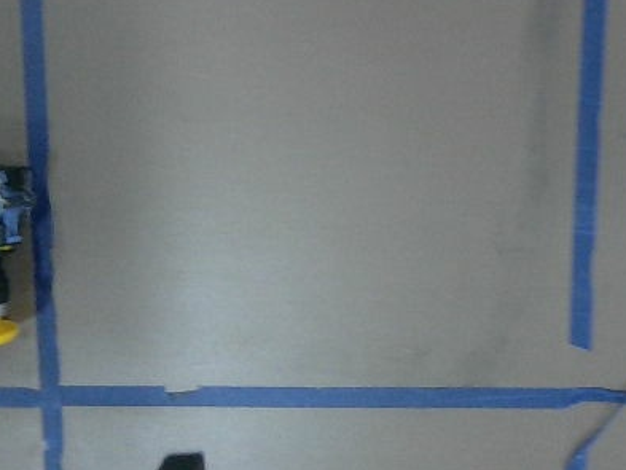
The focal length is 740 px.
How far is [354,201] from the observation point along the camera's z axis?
32.6cm

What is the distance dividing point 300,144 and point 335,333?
0.285 feet

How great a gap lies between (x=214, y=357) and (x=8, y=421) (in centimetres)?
10.3

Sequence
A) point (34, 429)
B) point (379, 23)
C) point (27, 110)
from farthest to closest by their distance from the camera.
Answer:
point (34, 429)
point (27, 110)
point (379, 23)

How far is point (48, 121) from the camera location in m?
0.336

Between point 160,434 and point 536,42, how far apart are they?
245 millimetres

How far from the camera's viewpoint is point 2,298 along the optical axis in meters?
0.331

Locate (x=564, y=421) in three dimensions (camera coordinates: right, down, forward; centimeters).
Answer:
(11.4, 8.5, 33.2)

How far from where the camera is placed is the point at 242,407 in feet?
1.142

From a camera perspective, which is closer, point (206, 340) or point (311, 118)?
point (311, 118)

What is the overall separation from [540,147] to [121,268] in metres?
0.194

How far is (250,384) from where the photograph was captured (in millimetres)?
346

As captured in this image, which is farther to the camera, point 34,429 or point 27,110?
point 34,429

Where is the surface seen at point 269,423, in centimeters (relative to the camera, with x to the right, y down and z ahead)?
(-1.9, 8.6, 34.8)

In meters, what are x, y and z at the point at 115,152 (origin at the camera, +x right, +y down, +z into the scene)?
(-0.087, -0.037, 0.335)

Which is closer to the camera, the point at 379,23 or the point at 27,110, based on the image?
the point at 379,23

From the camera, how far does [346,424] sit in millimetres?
344

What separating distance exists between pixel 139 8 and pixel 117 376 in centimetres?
16.7

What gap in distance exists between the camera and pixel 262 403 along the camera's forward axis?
347mm

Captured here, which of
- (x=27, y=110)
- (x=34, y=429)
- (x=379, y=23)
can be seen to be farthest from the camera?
(x=34, y=429)

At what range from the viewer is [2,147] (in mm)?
340

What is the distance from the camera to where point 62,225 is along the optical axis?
34.3 centimetres

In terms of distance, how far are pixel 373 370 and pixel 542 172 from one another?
11.6 cm
